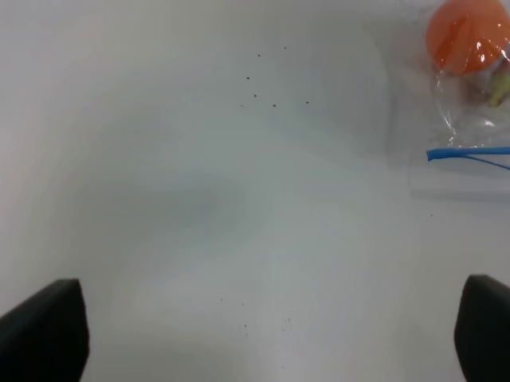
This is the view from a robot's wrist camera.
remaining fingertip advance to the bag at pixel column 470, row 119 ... 36.2 cm
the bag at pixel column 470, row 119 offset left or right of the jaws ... Right: 20.4 cm
